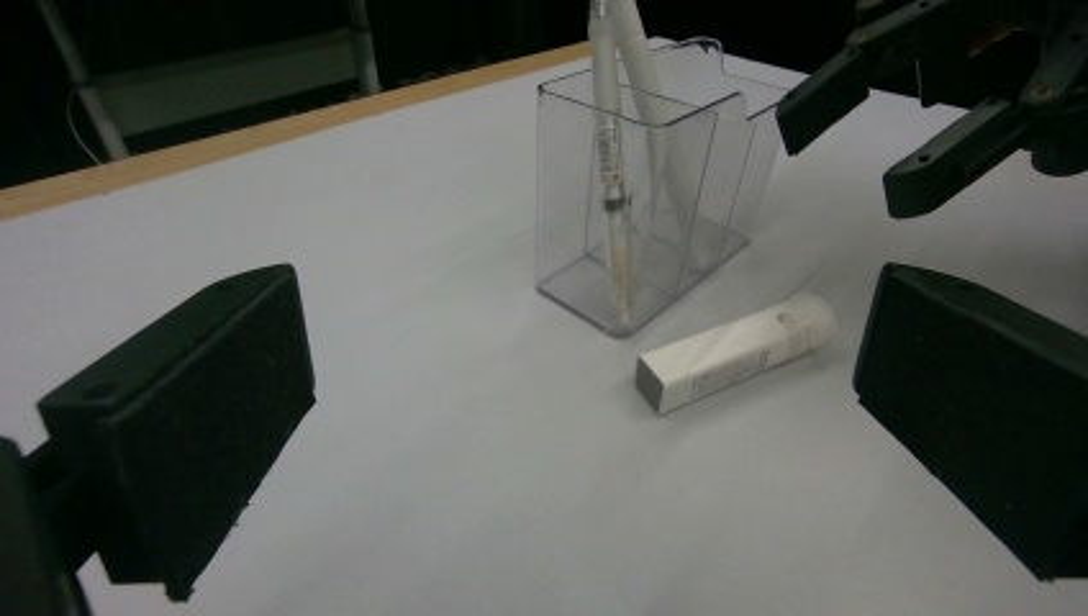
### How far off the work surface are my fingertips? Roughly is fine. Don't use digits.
Eleven centimetres

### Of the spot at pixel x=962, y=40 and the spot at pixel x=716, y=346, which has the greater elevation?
The spot at pixel x=962, y=40

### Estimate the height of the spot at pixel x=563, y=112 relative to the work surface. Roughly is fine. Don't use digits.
Ten centimetres

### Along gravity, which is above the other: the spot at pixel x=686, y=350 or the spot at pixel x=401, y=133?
The spot at pixel x=686, y=350

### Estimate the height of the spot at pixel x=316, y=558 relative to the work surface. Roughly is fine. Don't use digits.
Zero centimetres

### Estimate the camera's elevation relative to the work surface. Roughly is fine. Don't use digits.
Eighteen centimetres

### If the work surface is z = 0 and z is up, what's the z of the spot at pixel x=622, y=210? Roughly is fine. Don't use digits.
Seven centimetres

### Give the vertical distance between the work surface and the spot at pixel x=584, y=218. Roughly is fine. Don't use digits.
Six centimetres

